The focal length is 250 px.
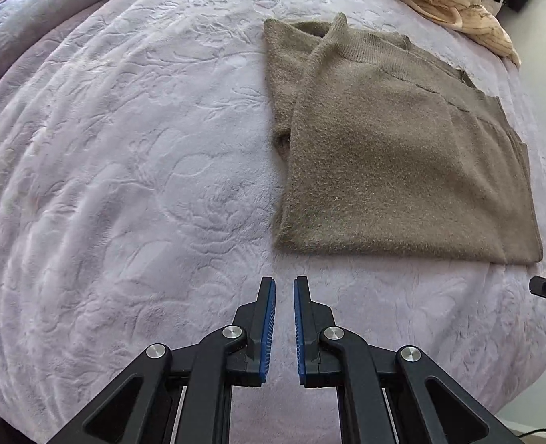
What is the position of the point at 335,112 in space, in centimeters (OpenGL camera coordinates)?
(5.2, 9.3, -19.0)

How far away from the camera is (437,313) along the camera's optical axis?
17.7cm

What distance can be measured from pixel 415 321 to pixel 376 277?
0.186 ft

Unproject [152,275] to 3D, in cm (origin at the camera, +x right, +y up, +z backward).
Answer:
(-8.3, -3.7, -15.4)

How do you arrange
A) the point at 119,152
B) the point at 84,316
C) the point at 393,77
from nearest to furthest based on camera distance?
1. the point at 84,316
2. the point at 119,152
3. the point at 393,77

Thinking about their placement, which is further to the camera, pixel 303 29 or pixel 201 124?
pixel 303 29

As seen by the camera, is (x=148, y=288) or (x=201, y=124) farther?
(x=201, y=124)

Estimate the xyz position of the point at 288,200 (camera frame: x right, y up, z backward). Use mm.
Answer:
(11, 15, -173)

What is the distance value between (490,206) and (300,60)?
276mm

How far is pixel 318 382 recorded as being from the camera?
62mm

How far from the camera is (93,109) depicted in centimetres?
16.8

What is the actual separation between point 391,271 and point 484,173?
0.20 metres

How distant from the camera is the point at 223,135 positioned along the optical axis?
0.19 m

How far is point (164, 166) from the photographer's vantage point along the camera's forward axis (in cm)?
17.4

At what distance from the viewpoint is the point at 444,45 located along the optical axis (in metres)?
0.29

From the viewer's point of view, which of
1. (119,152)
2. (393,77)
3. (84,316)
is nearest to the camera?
(84,316)

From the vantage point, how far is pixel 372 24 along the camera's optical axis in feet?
0.85

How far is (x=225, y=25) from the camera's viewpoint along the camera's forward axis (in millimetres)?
214

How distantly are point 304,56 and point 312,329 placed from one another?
9.90 inches

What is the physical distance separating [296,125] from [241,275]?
117 mm

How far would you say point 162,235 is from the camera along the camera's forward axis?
0.532ft

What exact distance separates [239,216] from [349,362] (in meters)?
0.13

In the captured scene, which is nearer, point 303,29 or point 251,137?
point 251,137
